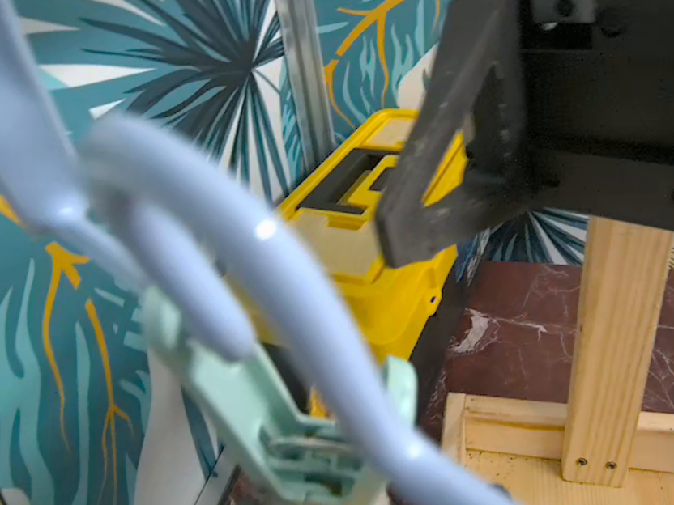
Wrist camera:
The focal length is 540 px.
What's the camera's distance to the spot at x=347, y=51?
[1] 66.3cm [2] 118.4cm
[1] 66.3cm
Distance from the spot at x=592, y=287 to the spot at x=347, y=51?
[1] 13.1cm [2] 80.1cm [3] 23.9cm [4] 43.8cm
[4] 43.8cm
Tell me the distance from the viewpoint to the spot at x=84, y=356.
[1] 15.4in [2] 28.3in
[1] 15.4in
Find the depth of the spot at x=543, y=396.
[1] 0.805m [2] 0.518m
[2] 0.518m
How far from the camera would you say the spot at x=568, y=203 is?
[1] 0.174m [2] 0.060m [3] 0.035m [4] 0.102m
[1] 0.174m
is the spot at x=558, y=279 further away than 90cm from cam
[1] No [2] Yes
[1] No
